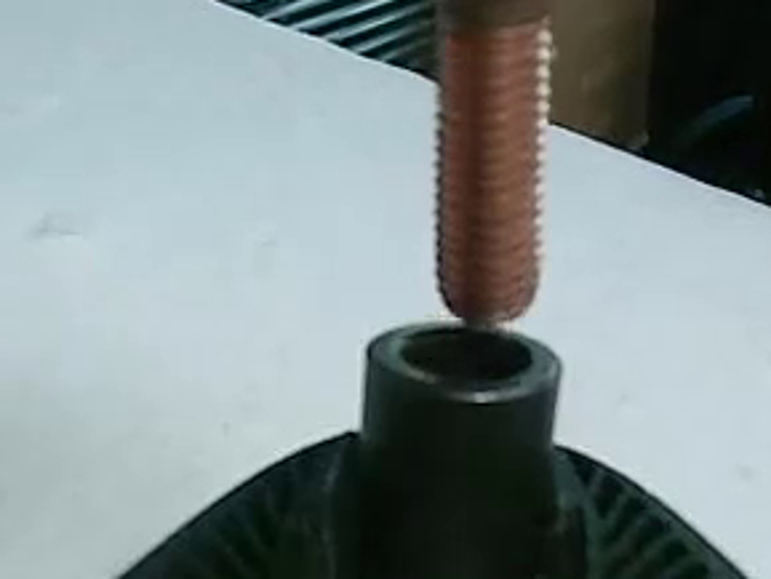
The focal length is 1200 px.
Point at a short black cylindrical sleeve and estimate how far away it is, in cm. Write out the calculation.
Position in the image: (454, 489)
Edges: (356, 522), (546, 530)
Size in pixels = √((546 − 356)² + (530 − 522)²) = 190 px
Real size ≈ 1.9 cm
Distance from the camera = focal length × real size / size in pixels = 1200 × 1.9 / 190 = 12.0 cm
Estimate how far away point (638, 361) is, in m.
0.373
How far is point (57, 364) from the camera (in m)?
0.338
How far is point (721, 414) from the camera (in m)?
0.354
